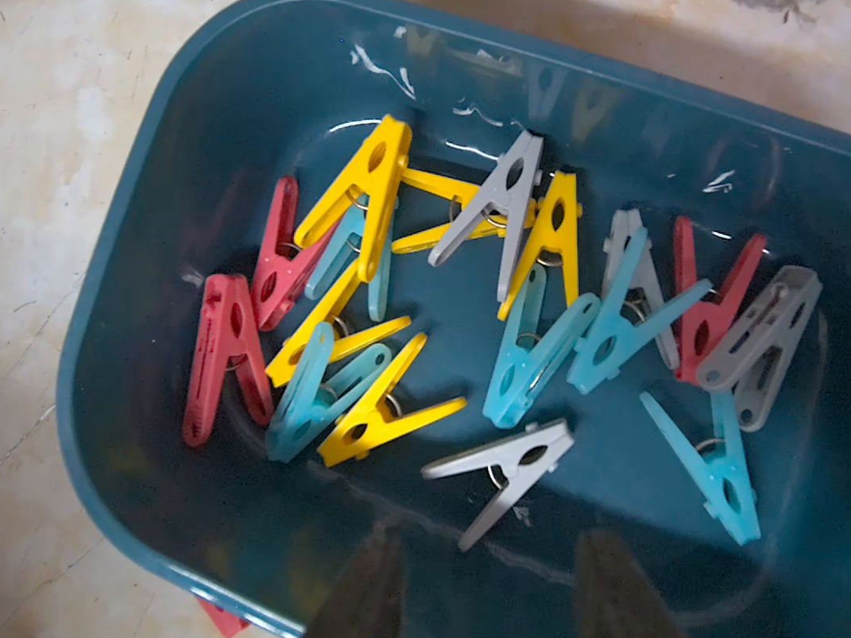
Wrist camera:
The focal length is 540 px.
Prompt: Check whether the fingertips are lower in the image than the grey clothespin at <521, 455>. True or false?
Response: True

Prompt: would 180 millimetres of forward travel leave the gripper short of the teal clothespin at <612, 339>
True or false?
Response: False

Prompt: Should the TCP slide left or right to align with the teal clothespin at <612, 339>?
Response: Right

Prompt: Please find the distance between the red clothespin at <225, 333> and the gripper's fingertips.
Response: About 14.0 centimetres

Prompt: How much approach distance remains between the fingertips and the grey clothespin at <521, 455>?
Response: About 8.4 centimetres

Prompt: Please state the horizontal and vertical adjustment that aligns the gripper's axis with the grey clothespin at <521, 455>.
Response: 1.3 centimetres right, 5.4 centimetres down

